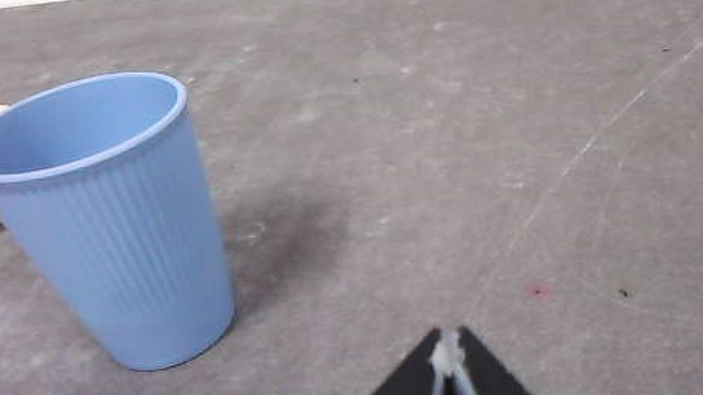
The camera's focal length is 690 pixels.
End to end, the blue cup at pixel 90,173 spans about 12.0 centimeters.
